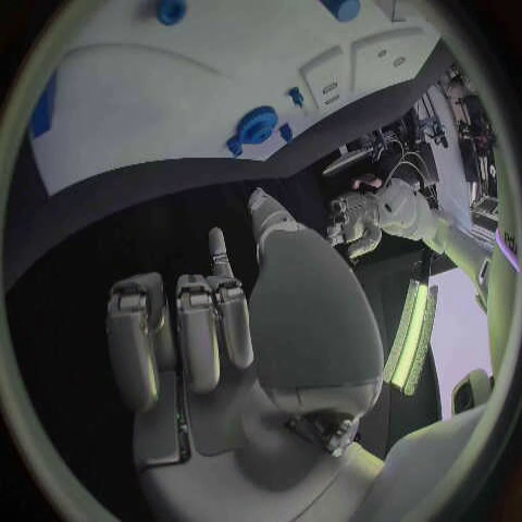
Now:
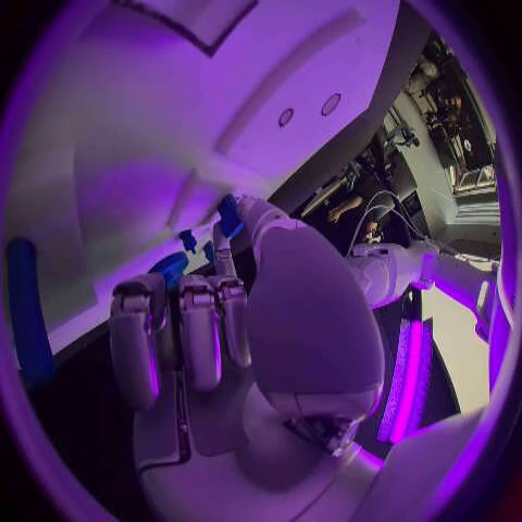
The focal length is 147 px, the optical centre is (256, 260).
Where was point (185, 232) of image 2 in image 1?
[296, 90]
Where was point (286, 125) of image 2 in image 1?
[378, 58]
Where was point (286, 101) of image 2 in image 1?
[385, 47]
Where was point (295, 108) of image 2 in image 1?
[386, 52]
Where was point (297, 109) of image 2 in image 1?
[386, 53]
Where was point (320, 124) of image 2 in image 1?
[388, 70]
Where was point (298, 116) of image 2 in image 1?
[384, 58]
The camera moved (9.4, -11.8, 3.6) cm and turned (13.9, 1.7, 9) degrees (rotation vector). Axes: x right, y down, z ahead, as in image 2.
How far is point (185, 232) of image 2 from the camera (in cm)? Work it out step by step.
Same point in image 1: (296, 90)
Lens distortion: too large to triangulate
Depth by eye ~ 13.9 cm
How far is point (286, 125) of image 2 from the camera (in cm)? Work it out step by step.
Same point in image 1: (378, 58)
Lens distortion: too large to triangulate
Depth by eye ~ 8.9 cm
